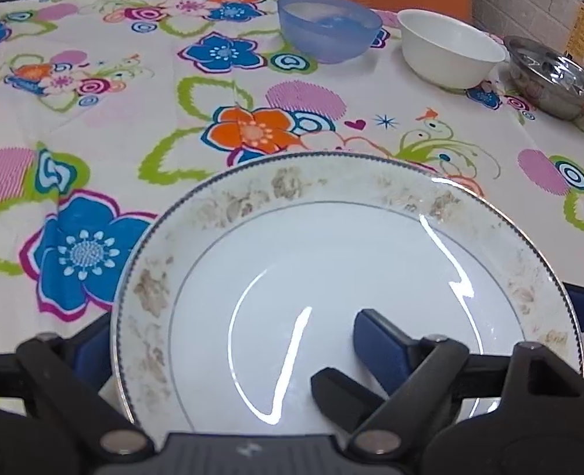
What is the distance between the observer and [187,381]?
137mm

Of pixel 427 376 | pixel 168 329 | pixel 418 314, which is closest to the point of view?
pixel 427 376

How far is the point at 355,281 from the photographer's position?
6.86 inches

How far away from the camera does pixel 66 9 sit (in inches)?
15.85

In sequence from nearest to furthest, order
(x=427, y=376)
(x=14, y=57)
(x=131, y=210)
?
1. (x=427, y=376)
2. (x=131, y=210)
3. (x=14, y=57)

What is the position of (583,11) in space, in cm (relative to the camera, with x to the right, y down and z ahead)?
(46.1, -33.3, 48.5)

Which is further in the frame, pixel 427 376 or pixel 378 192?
pixel 378 192

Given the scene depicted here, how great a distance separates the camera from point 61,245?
7.79 inches

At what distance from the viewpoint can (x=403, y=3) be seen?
2.920 feet

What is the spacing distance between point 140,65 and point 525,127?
359mm

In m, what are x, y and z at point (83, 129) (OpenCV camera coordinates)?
(-0.140, -0.072, 0.262)

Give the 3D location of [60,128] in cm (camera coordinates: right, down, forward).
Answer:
(-15.7, -7.3, 25.8)

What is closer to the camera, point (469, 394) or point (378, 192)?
point (469, 394)

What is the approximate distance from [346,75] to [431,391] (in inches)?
13.24

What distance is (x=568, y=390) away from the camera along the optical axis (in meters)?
0.075

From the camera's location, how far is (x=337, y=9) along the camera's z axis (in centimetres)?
40.0

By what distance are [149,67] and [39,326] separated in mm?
244

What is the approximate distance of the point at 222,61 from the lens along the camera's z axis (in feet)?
1.147

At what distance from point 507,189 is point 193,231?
240mm

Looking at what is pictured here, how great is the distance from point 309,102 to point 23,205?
21.9 cm

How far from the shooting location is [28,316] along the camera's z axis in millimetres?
168

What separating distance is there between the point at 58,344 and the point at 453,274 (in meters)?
0.153

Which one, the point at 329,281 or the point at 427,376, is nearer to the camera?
the point at 427,376
